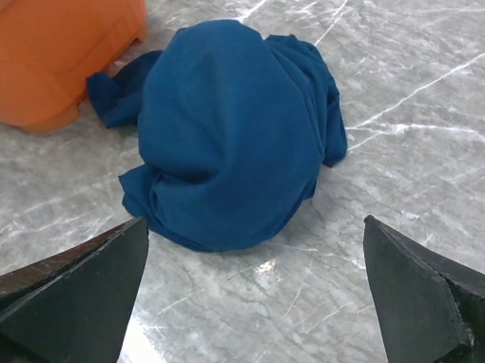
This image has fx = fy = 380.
Looking at this frame, how far are the fingertips from the blue fabric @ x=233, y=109 in cm? Leave out the unit.
=> 16.0
